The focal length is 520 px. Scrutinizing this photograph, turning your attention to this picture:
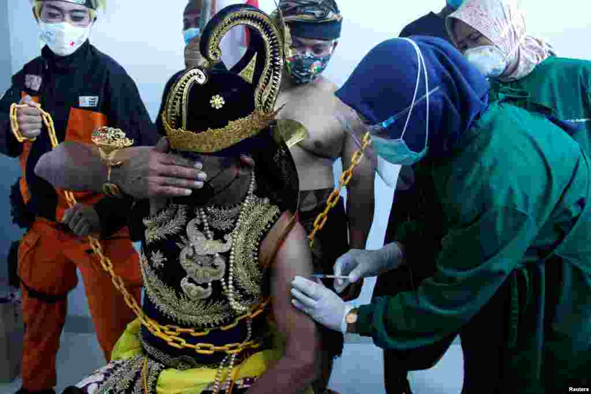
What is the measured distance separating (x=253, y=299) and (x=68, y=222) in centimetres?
82

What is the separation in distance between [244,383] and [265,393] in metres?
0.09

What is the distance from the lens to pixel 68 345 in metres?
3.07

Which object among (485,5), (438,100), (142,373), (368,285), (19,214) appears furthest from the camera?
(368,285)

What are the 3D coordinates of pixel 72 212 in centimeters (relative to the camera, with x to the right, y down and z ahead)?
(-79, 6, 185)

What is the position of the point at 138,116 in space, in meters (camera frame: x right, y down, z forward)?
(-0.68, -0.35, 2.27)

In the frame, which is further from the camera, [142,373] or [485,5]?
[485,5]

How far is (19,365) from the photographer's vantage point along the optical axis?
2.72 meters

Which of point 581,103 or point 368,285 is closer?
point 581,103

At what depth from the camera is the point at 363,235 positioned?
2334mm

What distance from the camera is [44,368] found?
2424 mm

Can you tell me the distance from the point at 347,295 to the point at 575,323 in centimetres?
85

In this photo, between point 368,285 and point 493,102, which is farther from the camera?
point 368,285

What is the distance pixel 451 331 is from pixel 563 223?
15.9 inches

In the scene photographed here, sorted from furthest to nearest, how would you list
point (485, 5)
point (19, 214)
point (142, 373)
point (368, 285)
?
1. point (368, 285)
2. point (19, 214)
3. point (485, 5)
4. point (142, 373)

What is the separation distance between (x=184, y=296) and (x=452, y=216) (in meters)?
0.74

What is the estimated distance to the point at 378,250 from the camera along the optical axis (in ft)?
5.89

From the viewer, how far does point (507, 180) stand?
1.23 metres

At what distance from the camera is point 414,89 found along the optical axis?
4.01 ft

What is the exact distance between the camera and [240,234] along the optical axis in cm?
139

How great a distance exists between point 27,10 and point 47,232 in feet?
4.33

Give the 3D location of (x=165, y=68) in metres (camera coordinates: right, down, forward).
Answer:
(-0.70, -0.69, 2.83)

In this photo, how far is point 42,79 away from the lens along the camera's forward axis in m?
2.24
